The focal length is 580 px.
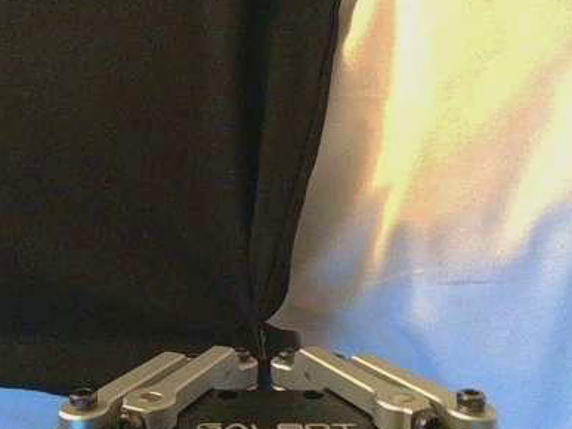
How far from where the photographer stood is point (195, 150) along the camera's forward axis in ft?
0.811

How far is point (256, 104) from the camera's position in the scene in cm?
25.6

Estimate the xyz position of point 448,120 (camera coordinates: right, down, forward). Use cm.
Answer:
(6.0, -3.5, 22.3)

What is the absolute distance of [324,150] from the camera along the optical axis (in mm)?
241

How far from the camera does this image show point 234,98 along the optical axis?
0.253 m

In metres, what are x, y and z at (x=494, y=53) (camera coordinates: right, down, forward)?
(0.080, -0.062, 0.232)

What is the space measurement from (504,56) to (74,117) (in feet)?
0.628

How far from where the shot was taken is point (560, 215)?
190mm

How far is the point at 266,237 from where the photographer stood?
0.217 m

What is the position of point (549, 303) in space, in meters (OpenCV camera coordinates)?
(0.082, 0.028, 0.191)

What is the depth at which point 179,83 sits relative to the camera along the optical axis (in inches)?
10.47

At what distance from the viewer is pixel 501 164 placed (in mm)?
199

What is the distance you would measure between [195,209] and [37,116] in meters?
0.108

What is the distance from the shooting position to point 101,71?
0.927 ft
